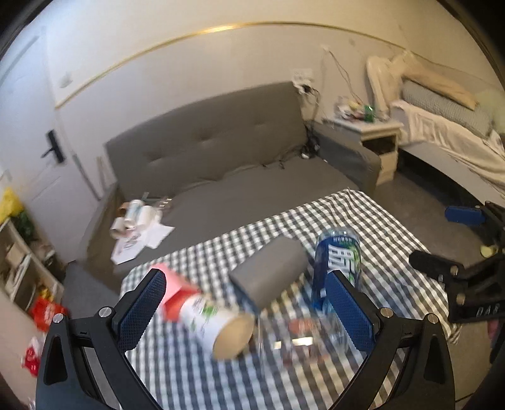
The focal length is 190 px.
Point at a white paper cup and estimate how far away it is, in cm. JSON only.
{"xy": [218, 325], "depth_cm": 18.4}
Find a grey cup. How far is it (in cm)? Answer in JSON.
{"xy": [268, 276], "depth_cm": 23.0}
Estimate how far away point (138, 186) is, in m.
0.968
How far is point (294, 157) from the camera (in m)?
1.035
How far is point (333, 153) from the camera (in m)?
0.880
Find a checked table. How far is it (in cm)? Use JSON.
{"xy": [196, 378], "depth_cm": 18.3}
